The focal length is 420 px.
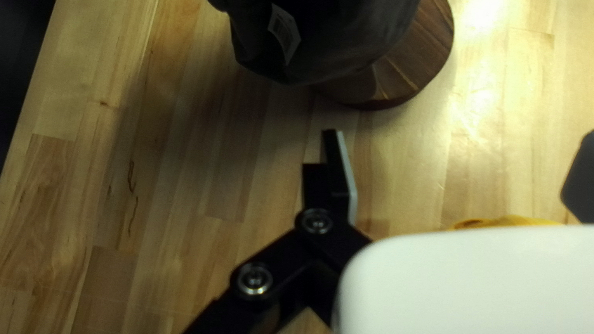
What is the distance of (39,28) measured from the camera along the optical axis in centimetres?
47.1

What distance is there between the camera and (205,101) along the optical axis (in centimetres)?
41.2

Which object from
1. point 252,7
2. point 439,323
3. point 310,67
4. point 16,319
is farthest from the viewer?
point 16,319

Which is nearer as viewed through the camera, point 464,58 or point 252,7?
point 252,7

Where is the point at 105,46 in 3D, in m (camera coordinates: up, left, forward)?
(0.126, 0.201, 0.421)

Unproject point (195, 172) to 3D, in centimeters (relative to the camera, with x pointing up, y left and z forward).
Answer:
(-0.5, 10.1, 40.2)

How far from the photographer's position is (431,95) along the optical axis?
412mm

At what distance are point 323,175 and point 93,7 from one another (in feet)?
1.360

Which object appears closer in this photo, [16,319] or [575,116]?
[16,319]

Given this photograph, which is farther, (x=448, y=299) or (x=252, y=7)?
(x=252, y=7)

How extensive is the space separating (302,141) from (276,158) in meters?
0.031

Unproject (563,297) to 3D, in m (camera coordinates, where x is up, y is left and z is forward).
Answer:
(-0.021, -0.042, 0.067)

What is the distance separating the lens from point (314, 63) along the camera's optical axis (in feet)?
0.825

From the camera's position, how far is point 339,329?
6.9 cm

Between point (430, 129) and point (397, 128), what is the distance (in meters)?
0.032

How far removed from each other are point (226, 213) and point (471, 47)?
0.298 metres

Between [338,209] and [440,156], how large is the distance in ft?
1.053

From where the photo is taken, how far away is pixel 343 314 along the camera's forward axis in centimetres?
6.9

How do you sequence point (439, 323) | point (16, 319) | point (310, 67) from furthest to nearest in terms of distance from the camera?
point (16, 319)
point (310, 67)
point (439, 323)

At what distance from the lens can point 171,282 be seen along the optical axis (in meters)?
0.386

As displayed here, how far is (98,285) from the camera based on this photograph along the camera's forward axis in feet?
1.266

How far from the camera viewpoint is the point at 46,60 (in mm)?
420
